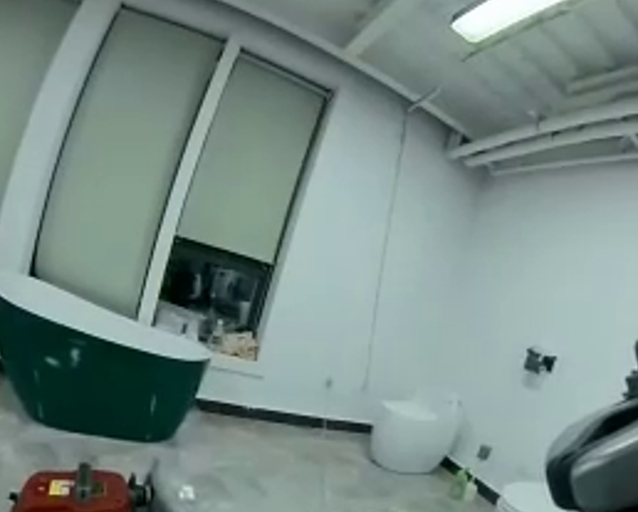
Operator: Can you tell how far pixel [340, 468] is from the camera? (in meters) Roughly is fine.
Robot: 2.08 meters
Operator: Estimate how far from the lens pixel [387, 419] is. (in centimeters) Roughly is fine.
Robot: 232 centimeters
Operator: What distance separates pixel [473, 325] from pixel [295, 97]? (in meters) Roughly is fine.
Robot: 2.24 meters
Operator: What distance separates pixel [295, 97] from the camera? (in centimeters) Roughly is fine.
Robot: 288 centimeters
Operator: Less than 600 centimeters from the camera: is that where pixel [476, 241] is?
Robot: Yes
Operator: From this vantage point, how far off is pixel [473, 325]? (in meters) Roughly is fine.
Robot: 2.78 meters
